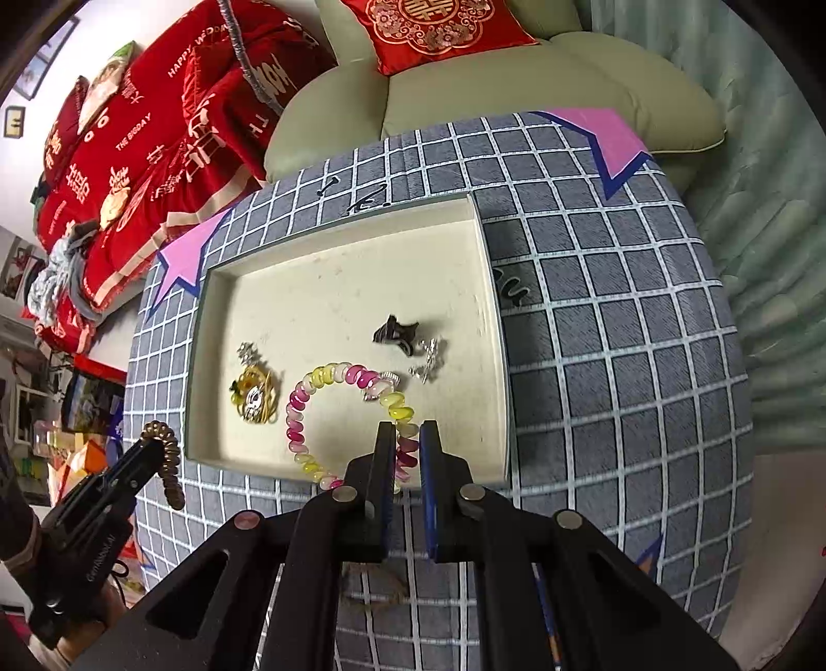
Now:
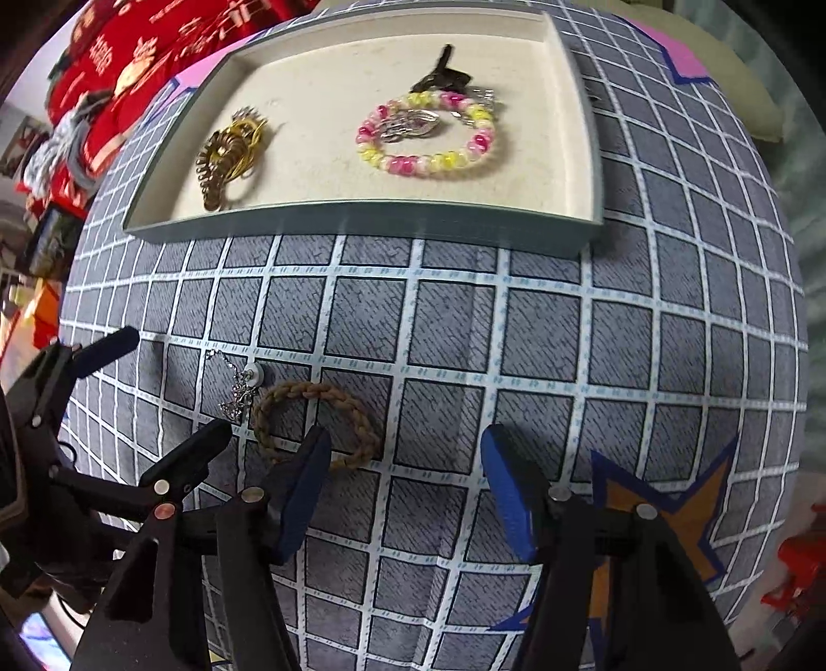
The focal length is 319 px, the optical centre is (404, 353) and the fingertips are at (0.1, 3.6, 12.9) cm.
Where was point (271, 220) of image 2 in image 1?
[305, 479]
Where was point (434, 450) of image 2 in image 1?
[437, 587]
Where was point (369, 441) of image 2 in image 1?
[401, 590]
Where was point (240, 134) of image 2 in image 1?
[256, 386]
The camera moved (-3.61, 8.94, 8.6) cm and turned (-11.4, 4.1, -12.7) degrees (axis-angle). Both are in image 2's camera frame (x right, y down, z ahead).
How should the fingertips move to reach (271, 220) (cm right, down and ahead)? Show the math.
In image 1: (305, 479)
Lens distortion: too large to triangulate
Estimated depth ≈ 12.4 cm
Right of the camera ≈ -5.9 cm
Down from the camera ≈ -5.9 cm
Offset = (right, down, depth) - fingertips = (-5.9, -5.9, 12.4) - (0.1, 3.6, 12.9) = (-6.0, -9.5, -0.5) cm
Would closing now pinch that exact spot? no
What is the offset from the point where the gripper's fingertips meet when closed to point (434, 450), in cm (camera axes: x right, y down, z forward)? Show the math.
In image 1: (437, 587)
Lens distortion: too large to triangulate
Estimated depth ≈ 12.0 cm
Right of the camera ≈ 1.2 cm
Down from the camera ≈ 3.8 cm
Offset = (right, down, depth) - fingertips = (1.2, 3.8, 12.0) - (0.1, 3.6, 12.9) = (1.1, 0.2, -0.9) cm
Would closing now pinch that exact spot? yes
